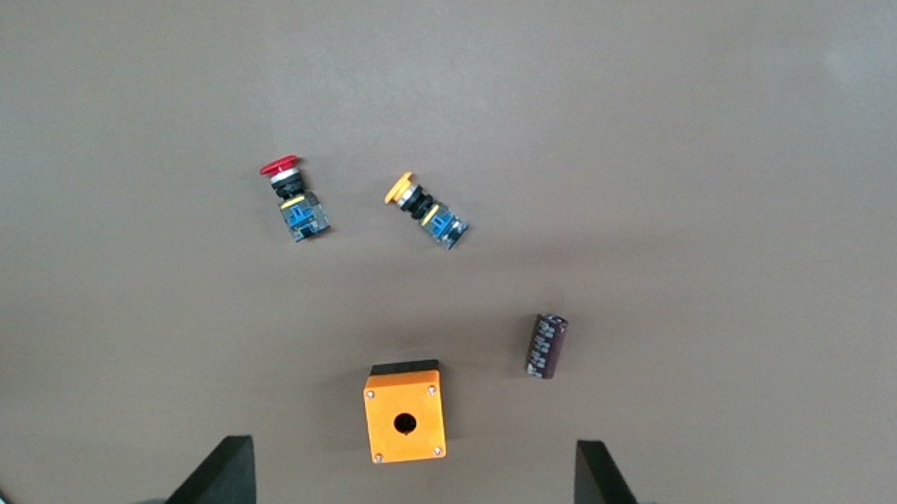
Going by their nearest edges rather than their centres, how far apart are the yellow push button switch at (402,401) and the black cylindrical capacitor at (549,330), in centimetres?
9.0 centimeters.

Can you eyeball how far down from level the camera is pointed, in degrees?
81°.

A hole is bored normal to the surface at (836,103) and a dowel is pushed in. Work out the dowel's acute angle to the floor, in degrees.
90°.

